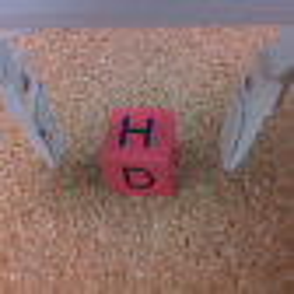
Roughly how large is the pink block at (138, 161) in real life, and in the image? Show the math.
Physical span ≈ 4.5 cm
Endpoints: (138, 110), (138, 194)
Span in pixels = 194 - 110 = 84 px
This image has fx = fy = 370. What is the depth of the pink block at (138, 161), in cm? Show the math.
Depth = focal length × physical span / span in pixels = 370 × 4.5 / 84 = 19.8 cm
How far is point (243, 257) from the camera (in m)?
0.180
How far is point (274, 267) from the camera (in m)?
0.176
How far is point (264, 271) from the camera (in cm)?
17.5
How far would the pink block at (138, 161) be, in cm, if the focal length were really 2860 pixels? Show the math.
Depth = focal length × physical span / span in pixels = 2860 × 4.5 / 84 = 153.2 cm
